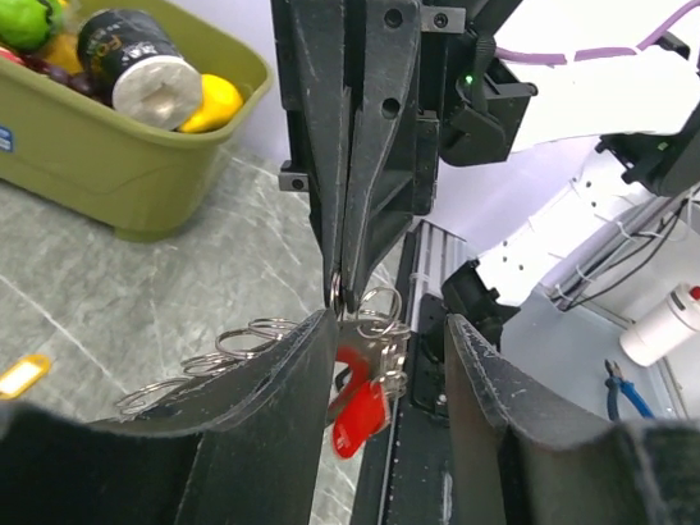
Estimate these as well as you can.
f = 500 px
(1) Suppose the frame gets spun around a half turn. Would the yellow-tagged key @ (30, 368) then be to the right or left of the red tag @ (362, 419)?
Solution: Right.
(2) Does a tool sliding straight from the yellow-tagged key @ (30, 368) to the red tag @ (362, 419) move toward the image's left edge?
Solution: No.
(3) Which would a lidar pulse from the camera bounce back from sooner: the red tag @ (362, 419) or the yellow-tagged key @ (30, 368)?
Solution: The red tag.
